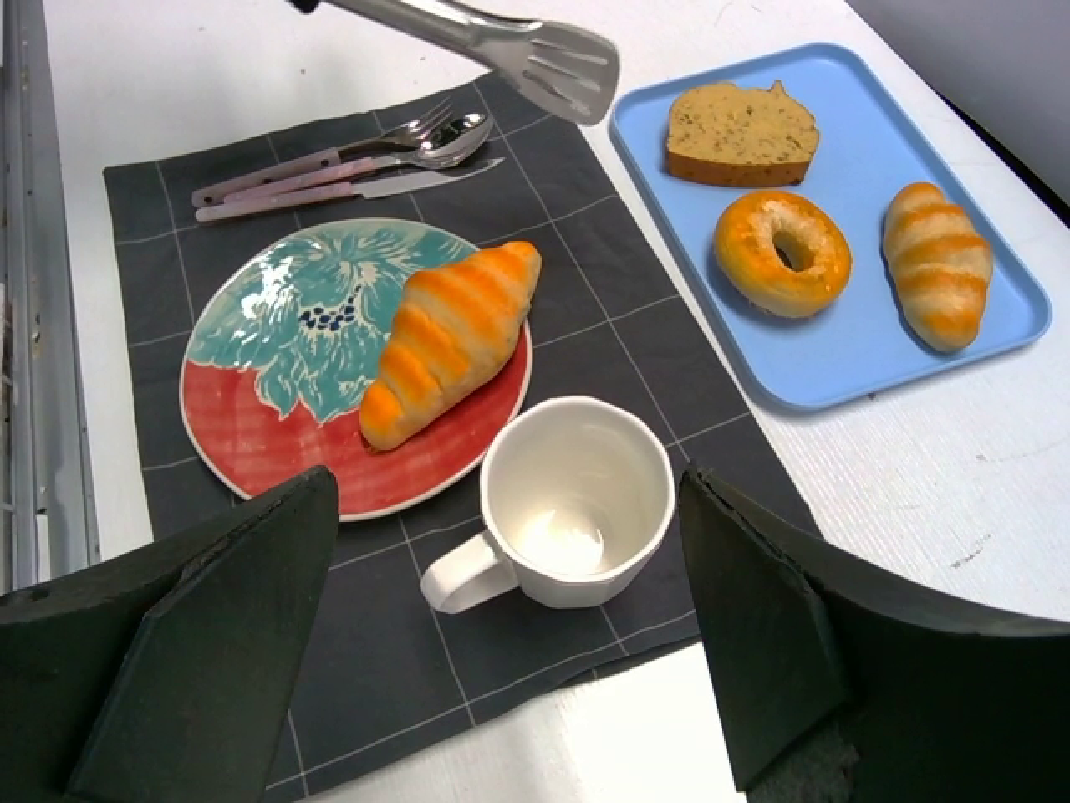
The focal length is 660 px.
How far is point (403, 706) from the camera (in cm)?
33.5
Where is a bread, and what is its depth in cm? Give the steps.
Location: (458, 318)
Opposite edges: (392, 323), (503, 365)
Size in the image = sqrt((503 - 392)^2 + (365 - 323)^2) = 119 px
Real size: about 6.9 cm
Distance from the camera = focal length * real size / size in the image = 660 * 6.9 / 119 = 38.3 cm
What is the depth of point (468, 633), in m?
0.35
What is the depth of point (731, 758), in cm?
11.7
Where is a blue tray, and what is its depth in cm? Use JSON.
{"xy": [856, 350], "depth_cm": 43.0}
